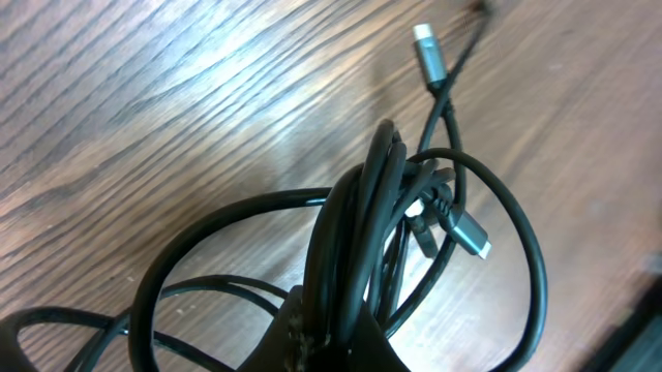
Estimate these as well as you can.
When the surface at (x=629, y=69) and the surface at (x=415, y=90) are compared by distance to the camera, the closer is the surface at (x=415, y=90).
The distance between the lens and the surface at (x=339, y=260) is 0.072 metres.
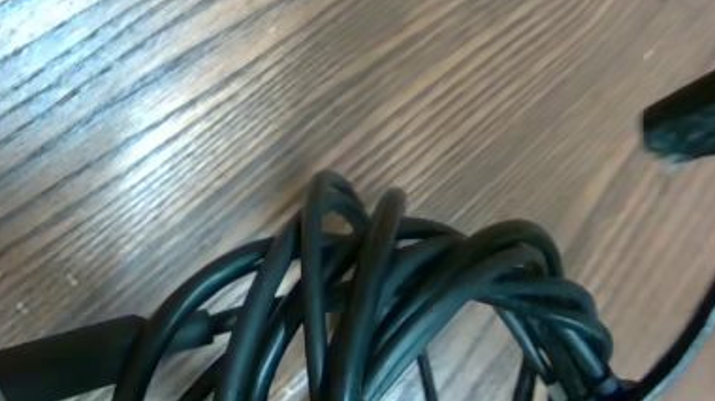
When the surface at (x=66, y=142) and the surface at (x=556, y=119) are compared by distance to the camera, the closer is the surface at (x=66, y=142).
The distance between the lens and the surface at (x=202, y=110) is 0.165 metres.
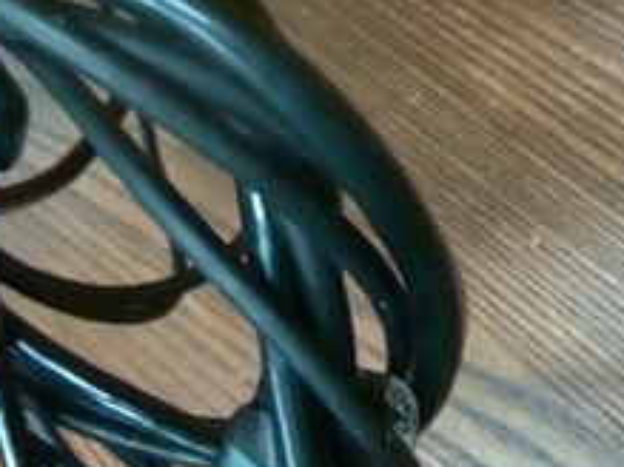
When the surface at (x=98, y=271) and the surface at (x=596, y=217) are compared by distance to the camera, the closer is the surface at (x=596, y=217).
The distance between the lens and the surface at (x=9, y=12) is 0.086 metres.
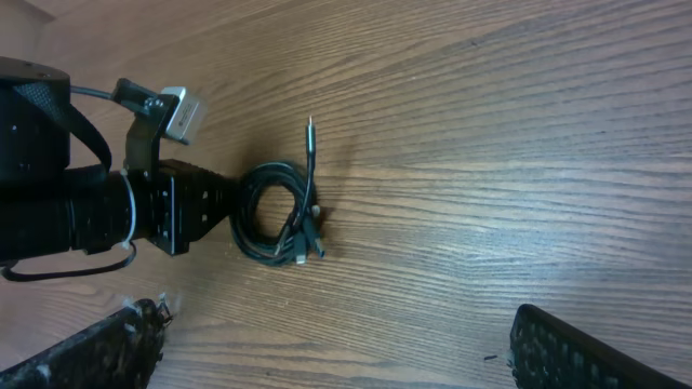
When the surface at (x=546, y=229) and the surface at (x=161, y=80) are compared by distance to the camera, the closer is the surface at (x=546, y=229).
The distance between the lens and the surface at (x=581, y=204) is 0.240 metres.
